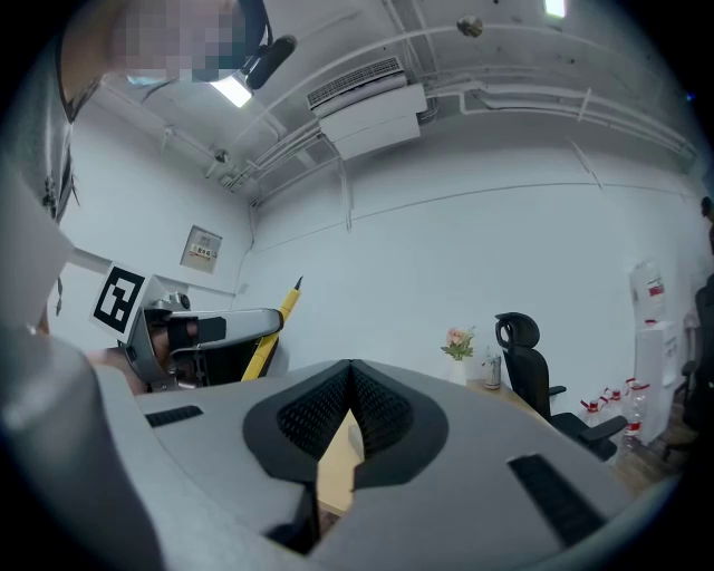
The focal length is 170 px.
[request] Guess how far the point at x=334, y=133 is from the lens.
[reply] About 133.9 centimetres.
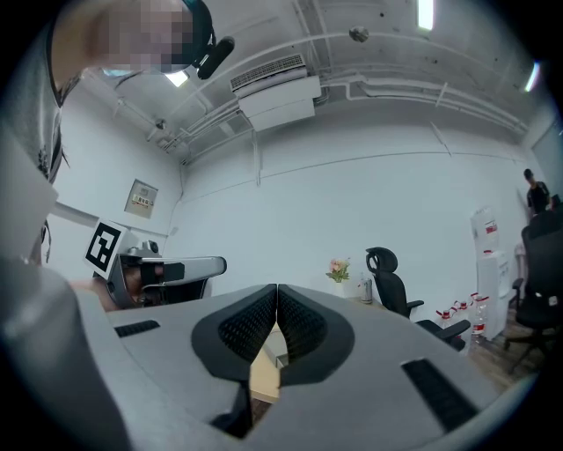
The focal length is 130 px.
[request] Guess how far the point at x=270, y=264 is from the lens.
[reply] About 130.5 centimetres.
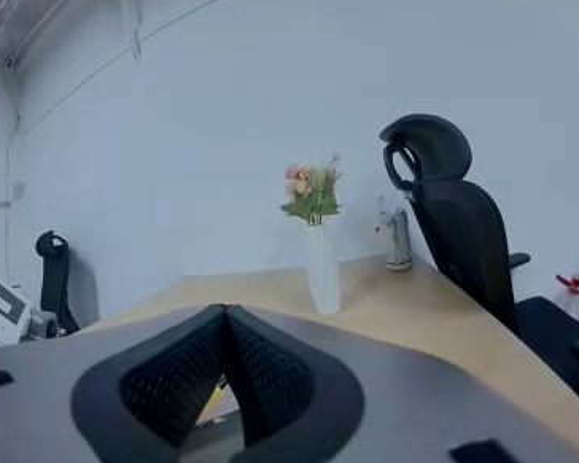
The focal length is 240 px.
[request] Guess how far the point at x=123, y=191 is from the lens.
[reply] About 110.4 centimetres.
